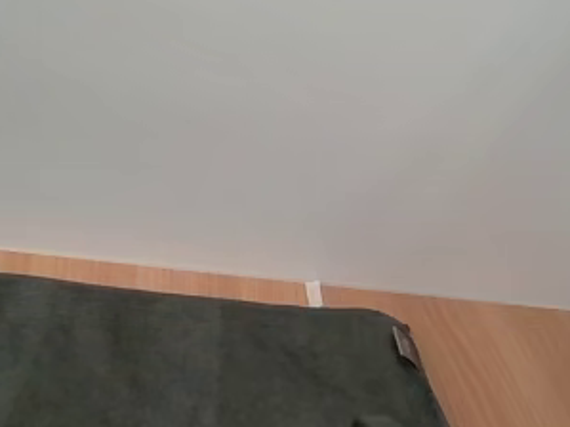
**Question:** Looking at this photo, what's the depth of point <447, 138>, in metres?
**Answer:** 0.555 metres

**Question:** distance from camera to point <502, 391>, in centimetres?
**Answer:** 54.6 centimetres

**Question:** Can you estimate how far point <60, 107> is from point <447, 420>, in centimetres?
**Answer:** 33.7 centimetres

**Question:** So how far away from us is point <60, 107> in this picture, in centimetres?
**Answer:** 50.7 centimetres

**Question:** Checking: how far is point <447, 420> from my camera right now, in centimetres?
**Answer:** 49.1 centimetres

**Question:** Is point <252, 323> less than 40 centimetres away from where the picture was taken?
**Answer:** no

